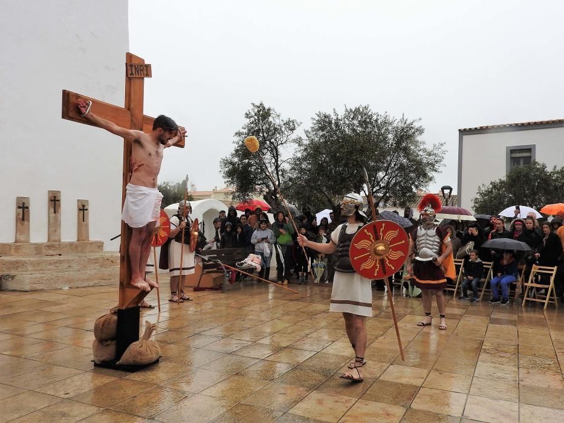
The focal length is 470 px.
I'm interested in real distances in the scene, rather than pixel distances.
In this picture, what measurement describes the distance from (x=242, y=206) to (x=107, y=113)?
1217 centimetres

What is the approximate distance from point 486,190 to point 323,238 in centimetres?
1512

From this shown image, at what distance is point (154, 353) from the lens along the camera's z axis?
177 inches

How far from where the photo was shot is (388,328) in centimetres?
638

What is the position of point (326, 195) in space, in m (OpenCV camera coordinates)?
(1.23, -0.45, 13.14)

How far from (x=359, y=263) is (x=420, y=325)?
3.01m

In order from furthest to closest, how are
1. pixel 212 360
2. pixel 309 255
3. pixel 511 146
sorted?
1. pixel 511 146
2. pixel 309 255
3. pixel 212 360

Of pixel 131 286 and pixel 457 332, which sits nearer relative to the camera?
pixel 131 286

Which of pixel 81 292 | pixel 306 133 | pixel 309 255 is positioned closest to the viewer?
pixel 81 292

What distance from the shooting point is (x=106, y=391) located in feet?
12.5

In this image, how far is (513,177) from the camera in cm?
2094

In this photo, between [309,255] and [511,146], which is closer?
[309,255]

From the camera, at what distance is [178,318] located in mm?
6715

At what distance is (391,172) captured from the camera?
14.0 m

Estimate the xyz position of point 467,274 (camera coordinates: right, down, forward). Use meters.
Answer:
(3.67, 1.25, 9.35)

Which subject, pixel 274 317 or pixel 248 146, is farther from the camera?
pixel 274 317

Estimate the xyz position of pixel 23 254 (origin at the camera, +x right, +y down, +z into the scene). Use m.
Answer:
(-5.19, 0.87, 9.47)

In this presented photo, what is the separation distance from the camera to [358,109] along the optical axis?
45.9ft

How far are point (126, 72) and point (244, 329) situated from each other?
342cm

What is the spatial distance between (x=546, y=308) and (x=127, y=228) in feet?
24.4

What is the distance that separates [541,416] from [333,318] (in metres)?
3.59

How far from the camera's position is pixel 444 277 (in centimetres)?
666

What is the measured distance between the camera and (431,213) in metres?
6.75
